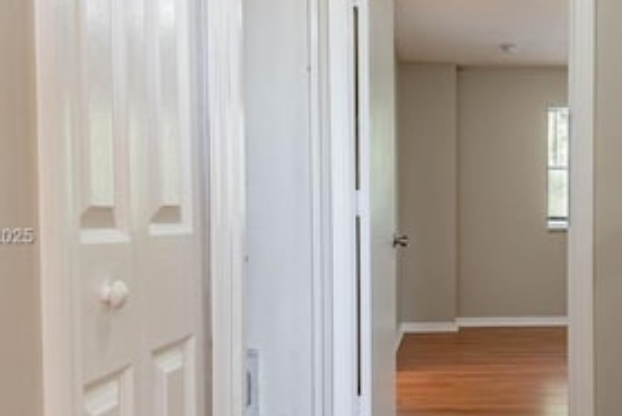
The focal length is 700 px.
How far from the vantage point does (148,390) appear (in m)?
1.17

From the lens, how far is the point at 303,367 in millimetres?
2266

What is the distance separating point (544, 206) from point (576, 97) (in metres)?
4.20

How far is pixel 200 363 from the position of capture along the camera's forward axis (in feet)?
4.57

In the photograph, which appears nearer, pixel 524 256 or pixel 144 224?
pixel 144 224

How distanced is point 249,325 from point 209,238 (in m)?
0.93

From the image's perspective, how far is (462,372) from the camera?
4.48 metres

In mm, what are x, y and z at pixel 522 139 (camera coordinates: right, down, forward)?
(1981, -644, 6349)

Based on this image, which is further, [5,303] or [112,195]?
[112,195]

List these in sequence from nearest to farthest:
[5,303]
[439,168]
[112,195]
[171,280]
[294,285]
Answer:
[5,303]
[112,195]
[171,280]
[294,285]
[439,168]

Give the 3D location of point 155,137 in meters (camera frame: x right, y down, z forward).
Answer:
(-0.23, -0.11, 1.20)

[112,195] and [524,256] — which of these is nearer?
[112,195]

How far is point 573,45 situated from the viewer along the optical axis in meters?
2.35

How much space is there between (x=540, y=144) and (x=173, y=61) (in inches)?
220

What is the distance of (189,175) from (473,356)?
13.3ft

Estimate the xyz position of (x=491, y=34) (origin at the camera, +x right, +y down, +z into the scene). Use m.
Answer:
(1.39, -1.34, 5.30)

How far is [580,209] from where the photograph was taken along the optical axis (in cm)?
229

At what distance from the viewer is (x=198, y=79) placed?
1402 millimetres

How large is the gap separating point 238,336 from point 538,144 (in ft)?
17.8

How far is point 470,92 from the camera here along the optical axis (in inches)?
252

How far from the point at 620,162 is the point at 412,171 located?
4.00m

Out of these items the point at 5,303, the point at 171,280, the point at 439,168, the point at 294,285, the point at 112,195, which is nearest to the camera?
the point at 5,303

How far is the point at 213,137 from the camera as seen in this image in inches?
56.0
